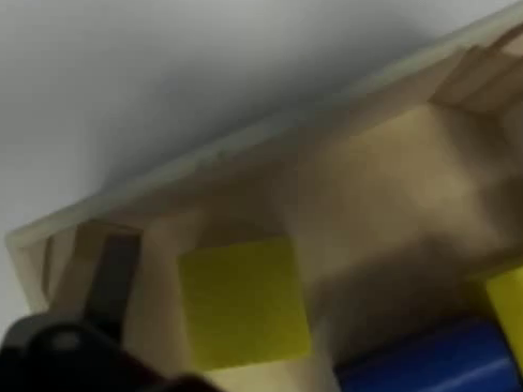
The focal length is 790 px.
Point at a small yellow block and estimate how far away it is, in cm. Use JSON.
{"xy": [240, 279], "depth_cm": 20.1}
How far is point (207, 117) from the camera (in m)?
0.24
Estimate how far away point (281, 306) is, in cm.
19.9
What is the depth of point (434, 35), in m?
0.23
